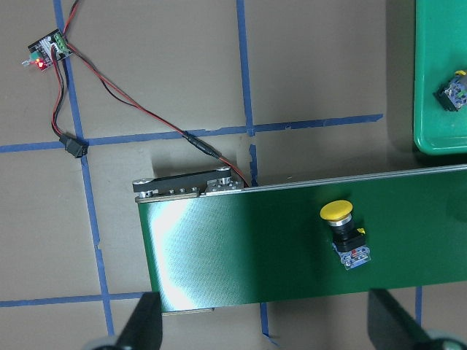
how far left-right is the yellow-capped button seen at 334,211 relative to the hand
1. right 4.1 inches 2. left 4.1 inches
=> 1
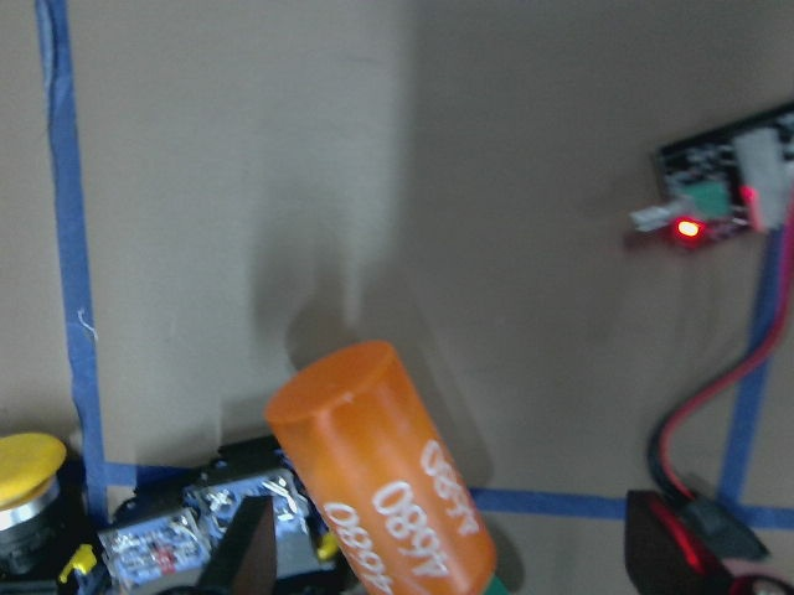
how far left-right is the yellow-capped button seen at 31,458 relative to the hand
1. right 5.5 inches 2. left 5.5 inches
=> 2
